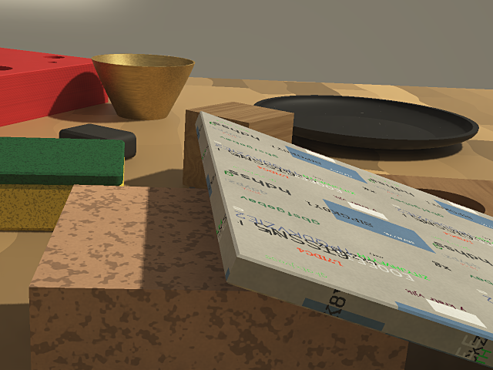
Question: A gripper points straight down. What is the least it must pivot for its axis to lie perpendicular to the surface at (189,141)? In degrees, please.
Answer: 90°

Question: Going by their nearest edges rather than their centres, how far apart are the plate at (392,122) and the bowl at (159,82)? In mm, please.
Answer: 60 millimetres

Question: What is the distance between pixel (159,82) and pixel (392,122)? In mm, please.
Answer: 214 millimetres

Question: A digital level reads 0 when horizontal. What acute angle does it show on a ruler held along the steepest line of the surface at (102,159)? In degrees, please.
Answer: 0°

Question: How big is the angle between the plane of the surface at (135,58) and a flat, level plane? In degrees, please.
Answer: 69°

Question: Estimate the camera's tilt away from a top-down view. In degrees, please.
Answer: 73°

